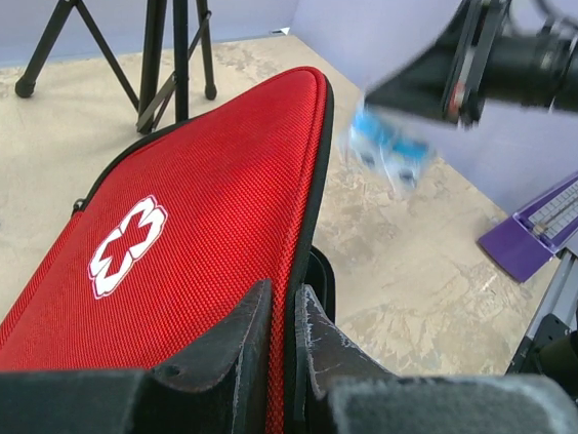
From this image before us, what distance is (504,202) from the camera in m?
0.71

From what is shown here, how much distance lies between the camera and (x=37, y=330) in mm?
213

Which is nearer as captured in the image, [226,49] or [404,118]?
[404,118]

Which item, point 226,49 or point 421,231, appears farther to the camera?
point 226,49

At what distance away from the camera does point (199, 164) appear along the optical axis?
9.01 inches

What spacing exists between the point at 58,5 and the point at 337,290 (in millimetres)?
417

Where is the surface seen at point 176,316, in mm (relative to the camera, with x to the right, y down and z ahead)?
(-44, 39, 158)

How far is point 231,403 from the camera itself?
0.214ft

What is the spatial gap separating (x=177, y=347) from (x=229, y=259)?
38mm

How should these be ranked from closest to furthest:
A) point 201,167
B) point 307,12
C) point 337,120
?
point 201,167 < point 337,120 < point 307,12

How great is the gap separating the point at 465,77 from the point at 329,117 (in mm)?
171

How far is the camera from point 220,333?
96 millimetres

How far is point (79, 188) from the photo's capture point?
0.44 meters

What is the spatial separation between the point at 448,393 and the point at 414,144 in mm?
356

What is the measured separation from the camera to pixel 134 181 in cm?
26.4

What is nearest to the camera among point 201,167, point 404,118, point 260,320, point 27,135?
point 260,320

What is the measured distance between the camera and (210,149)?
23.5cm

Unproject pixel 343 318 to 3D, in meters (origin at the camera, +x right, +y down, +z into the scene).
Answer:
(0.062, 0.114, 0.446)

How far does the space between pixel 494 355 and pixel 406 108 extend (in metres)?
0.34

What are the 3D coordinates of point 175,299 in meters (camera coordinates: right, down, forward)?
(-0.046, 0.033, 0.163)

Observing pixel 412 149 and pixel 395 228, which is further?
pixel 395 228

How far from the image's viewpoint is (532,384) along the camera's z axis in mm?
32

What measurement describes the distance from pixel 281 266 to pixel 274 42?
2.533 feet
